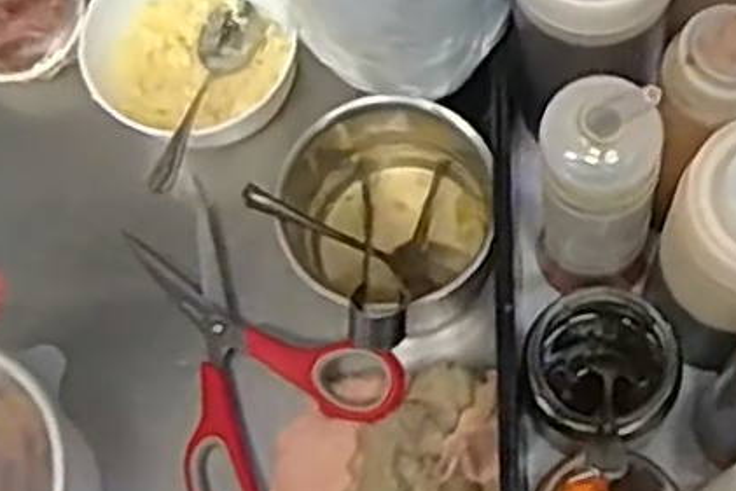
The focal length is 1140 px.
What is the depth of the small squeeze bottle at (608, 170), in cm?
49.1
